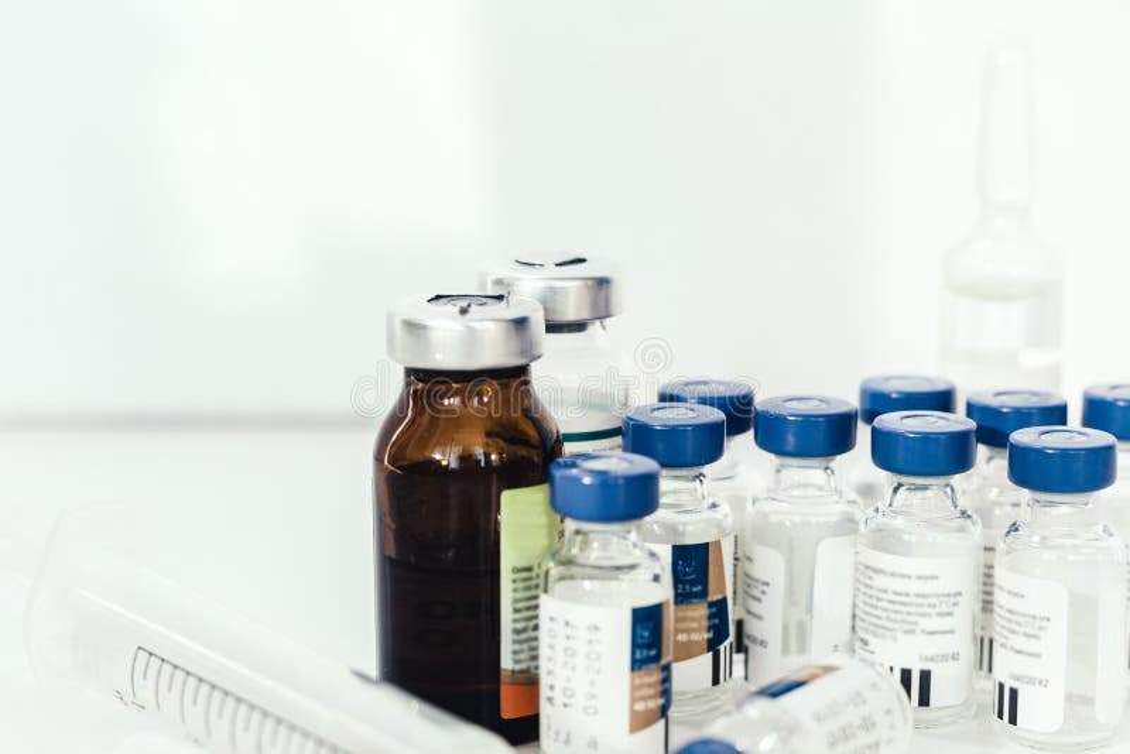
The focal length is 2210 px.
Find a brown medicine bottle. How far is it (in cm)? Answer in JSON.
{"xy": [466, 507], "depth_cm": 28.5}
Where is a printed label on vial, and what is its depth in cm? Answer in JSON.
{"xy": [521, 592], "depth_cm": 29.0}
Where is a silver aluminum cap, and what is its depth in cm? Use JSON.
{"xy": [465, 332], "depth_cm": 28.0}
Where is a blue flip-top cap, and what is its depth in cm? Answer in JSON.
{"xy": [605, 486], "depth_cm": 27.2}
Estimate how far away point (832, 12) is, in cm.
41.5
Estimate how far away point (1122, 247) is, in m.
0.428
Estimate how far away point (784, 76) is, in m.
0.417
